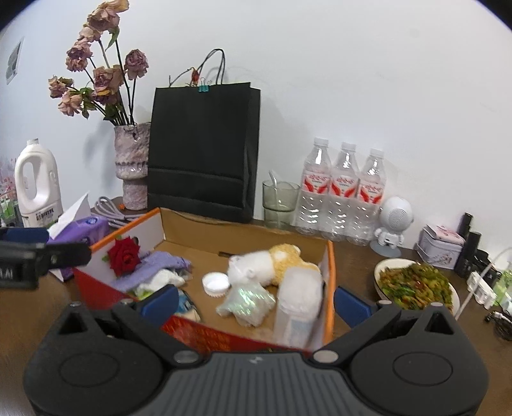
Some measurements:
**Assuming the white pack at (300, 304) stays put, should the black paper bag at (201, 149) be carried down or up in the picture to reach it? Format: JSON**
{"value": "down"}

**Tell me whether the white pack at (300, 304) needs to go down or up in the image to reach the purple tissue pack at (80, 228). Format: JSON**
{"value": "up"}

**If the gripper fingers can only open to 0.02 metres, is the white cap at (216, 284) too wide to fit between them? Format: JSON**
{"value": true}

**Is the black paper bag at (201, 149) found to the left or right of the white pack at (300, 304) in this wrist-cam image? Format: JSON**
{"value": "left"}

